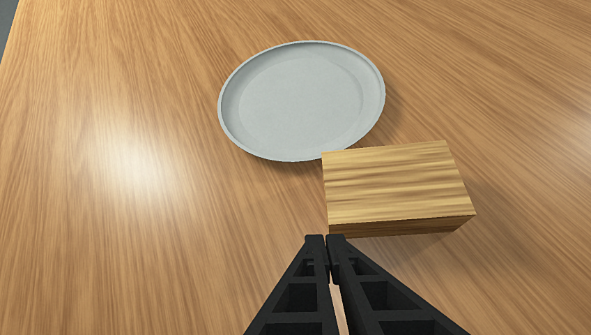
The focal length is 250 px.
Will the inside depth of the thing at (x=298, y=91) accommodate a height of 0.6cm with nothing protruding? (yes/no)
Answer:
yes
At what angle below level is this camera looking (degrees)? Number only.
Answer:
58
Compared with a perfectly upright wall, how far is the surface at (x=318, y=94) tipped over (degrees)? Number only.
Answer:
90
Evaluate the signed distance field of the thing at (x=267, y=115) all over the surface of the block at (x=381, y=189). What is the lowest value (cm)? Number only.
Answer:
0.8
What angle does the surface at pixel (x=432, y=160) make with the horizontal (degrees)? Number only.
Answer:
0
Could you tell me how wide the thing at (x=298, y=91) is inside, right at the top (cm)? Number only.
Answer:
14.3
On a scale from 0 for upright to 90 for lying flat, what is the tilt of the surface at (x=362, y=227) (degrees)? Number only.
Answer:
0
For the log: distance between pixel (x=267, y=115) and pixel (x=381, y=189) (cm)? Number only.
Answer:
12.5
